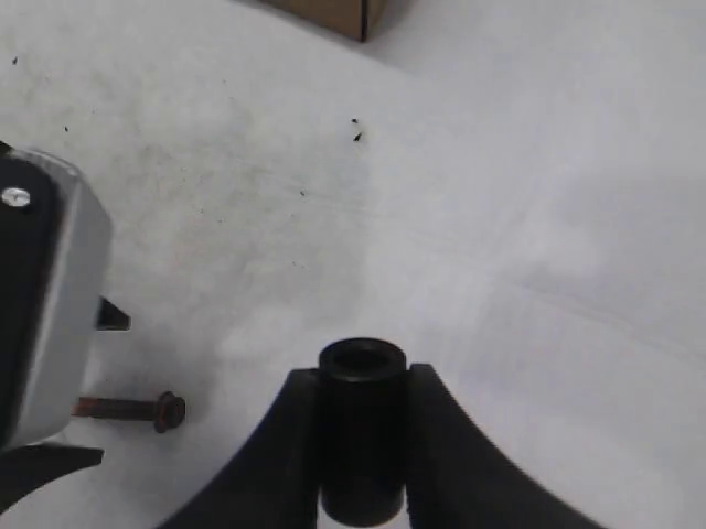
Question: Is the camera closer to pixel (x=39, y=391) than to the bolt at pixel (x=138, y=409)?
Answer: yes

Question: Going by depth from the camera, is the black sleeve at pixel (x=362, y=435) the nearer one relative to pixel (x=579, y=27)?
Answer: yes

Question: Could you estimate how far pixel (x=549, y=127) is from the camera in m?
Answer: 0.289 metres

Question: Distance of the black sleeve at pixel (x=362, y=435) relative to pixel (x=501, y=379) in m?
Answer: 0.196 metres

